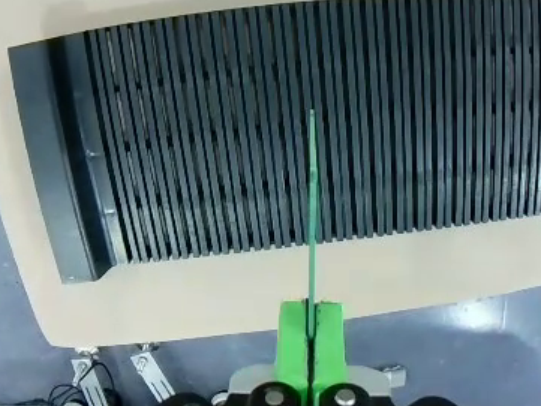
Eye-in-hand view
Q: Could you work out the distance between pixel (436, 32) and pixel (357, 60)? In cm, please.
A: About 6cm.
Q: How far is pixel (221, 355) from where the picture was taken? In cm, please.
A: About 153cm.
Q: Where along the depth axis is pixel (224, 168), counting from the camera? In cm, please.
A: About 38cm.
